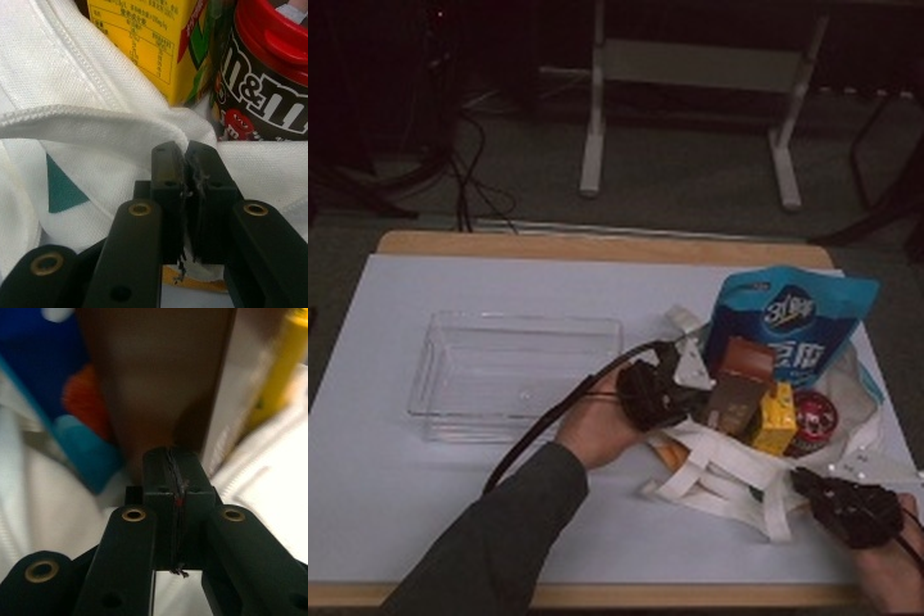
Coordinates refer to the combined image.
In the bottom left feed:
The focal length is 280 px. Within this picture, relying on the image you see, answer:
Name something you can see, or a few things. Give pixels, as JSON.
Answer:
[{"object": "brown pack", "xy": [158, 379]}]

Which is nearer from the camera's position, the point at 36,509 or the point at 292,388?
the point at 36,509

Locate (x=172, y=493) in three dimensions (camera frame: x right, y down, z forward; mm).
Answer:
(5, 9, 77)

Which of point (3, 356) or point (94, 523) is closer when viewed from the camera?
point (3, 356)

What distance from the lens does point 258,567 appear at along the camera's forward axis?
2.22 inches

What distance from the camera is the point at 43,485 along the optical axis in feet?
0.441

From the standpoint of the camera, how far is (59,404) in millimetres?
123

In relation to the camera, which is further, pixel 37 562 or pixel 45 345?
pixel 45 345

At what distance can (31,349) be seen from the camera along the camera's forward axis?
9.7cm

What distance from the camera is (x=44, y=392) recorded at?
112mm

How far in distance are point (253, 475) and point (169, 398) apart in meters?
0.070

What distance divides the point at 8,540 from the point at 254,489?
0.347ft

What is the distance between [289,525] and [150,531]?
7.7 centimetres

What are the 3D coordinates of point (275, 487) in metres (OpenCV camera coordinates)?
(0.055, 0.011, 0.129)

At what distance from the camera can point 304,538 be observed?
9.9cm

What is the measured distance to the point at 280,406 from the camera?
15.6 cm

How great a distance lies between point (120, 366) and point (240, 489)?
7.2cm

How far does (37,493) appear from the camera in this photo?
0.131 metres
